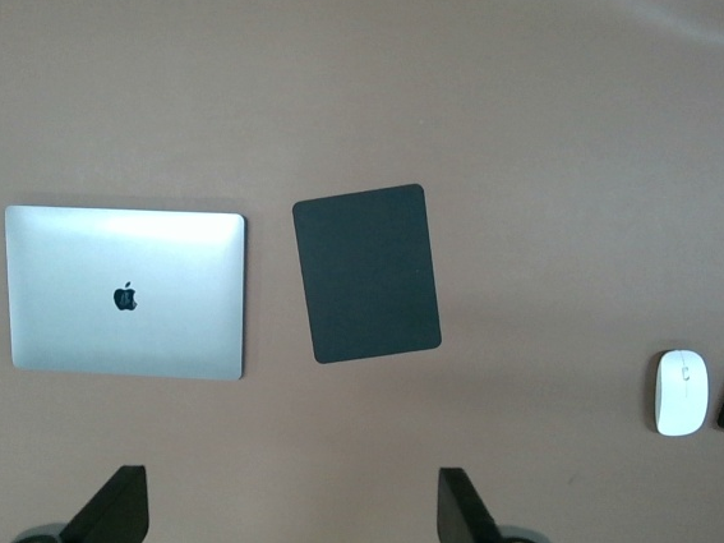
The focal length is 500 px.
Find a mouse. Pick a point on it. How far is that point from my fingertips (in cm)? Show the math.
Where the fingertips would meet: pixel (292, 493), depth ≈ 16.4 cm
Mouse: pixel (683, 394), depth ≈ 60.9 cm
Forward = object depth - fingertip depth = 60.9 - 16.4 = 44.5 cm
Right of the fingertips ≈ 45.8 cm
Down from the fingertips ≈ 4.8 cm
Total distance = sqrt(forward^2 + right^2 + down^2) = sqrt(44.5^2 + 45.8^2 + 4.8^2) = 64.0 cm
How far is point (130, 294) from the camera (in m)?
0.629
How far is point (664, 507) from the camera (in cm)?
65.9
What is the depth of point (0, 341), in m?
0.648
